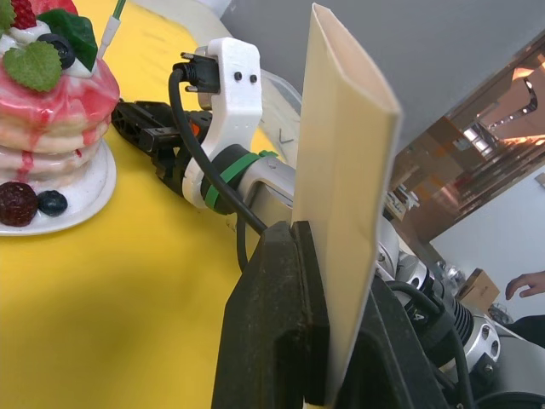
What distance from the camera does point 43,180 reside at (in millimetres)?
170

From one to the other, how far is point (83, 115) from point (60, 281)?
0.083 metres

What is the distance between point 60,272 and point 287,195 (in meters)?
0.130

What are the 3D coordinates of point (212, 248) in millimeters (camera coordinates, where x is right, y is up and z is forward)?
(-49, -34, 252)

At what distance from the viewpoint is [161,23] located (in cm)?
48.2

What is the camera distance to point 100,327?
6.44 inches

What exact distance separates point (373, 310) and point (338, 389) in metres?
0.016

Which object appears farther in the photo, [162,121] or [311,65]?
[162,121]

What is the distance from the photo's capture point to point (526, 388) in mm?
219

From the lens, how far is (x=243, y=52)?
8.68 inches

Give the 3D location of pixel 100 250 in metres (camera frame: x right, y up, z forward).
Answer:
(-0.102, -0.027, 0.191)

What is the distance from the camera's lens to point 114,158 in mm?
242

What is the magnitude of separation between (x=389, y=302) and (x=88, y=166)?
19.8 cm

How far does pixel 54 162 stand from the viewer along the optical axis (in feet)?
0.548

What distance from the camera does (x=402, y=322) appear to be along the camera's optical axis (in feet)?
0.209

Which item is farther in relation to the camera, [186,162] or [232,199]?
[186,162]

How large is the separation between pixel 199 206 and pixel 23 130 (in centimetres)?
11.7

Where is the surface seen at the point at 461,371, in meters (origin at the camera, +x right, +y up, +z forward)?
(0.109, -0.101, 0.201)

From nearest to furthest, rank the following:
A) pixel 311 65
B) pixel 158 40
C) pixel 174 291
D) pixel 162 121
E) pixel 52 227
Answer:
pixel 311 65 < pixel 52 227 < pixel 174 291 < pixel 162 121 < pixel 158 40

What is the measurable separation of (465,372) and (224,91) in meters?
0.227

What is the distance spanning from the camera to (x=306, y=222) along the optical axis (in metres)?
0.081

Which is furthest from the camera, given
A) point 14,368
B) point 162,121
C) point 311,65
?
point 162,121

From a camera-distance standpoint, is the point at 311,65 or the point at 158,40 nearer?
the point at 311,65
